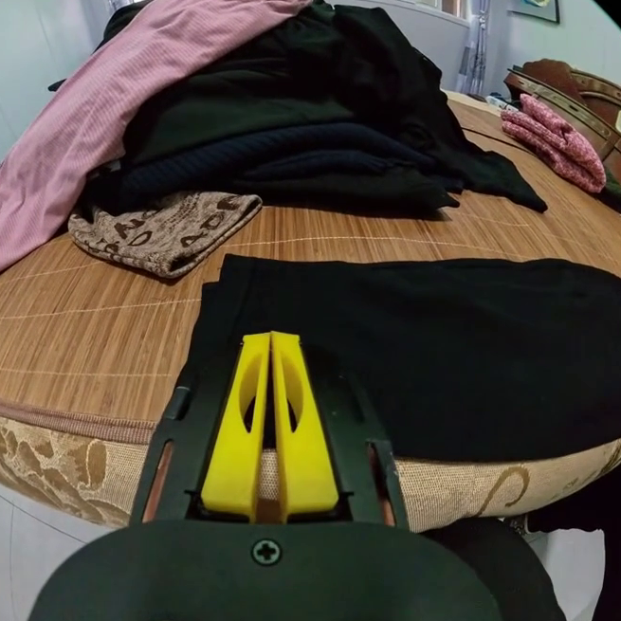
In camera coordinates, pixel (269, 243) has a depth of 323 millimeters.
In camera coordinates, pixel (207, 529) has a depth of 42 millimeters.
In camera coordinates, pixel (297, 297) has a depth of 259 millimeters.
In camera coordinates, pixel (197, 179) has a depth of 349 millimeters.
